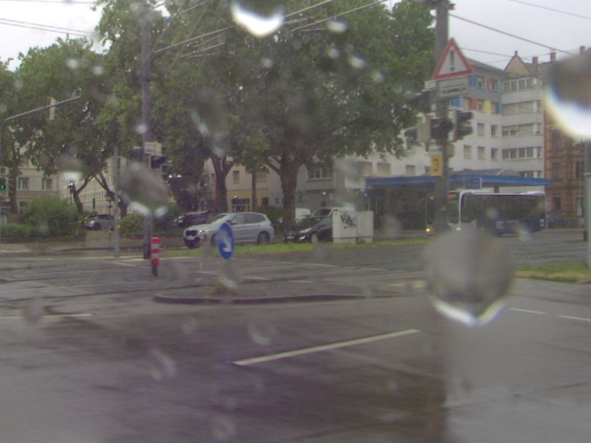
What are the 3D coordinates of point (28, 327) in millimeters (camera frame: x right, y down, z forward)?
(-3270, 1270, 7941)

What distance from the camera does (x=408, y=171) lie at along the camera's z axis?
256 feet

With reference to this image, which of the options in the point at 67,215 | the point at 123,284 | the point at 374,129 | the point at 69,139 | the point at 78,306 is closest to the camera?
the point at 78,306

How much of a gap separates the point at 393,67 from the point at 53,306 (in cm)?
3736

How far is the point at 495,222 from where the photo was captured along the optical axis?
47.5m

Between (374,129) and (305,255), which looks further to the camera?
(374,129)

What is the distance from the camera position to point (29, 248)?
97.9 ft

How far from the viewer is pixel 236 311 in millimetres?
9740

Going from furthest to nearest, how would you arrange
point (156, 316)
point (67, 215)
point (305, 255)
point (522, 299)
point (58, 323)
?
point (67, 215) > point (305, 255) > point (522, 299) > point (156, 316) > point (58, 323)

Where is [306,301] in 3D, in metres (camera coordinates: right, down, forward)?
(0.13, 1.19, 10.69)

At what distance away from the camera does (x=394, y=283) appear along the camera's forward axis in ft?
44.7

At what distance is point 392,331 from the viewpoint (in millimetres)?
8729

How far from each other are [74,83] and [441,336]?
193 feet

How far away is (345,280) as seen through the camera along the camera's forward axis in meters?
14.3

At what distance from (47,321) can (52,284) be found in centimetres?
467

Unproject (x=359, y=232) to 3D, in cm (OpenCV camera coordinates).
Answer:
(257, 45, 2960)

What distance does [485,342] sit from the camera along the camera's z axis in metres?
8.35

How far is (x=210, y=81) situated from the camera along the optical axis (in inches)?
1850

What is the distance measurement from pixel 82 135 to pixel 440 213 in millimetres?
32681

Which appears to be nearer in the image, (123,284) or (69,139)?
(123,284)

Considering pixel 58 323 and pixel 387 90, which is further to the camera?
pixel 387 90

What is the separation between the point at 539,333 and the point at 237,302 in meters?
3.99

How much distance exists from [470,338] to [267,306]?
9.79 ft
